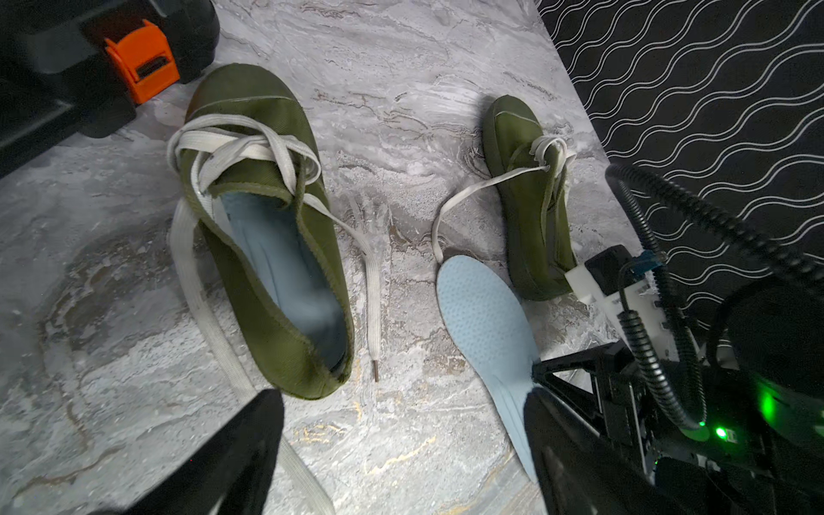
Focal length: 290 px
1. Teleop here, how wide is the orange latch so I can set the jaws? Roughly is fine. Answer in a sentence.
The orange latch has a width of 4 centimeters.
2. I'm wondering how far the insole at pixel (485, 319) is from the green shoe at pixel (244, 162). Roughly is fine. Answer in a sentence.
As the crow flies, the green shoe at pixel (244, 162) to the insole at pixel (485, 319) is 27 centimeters.
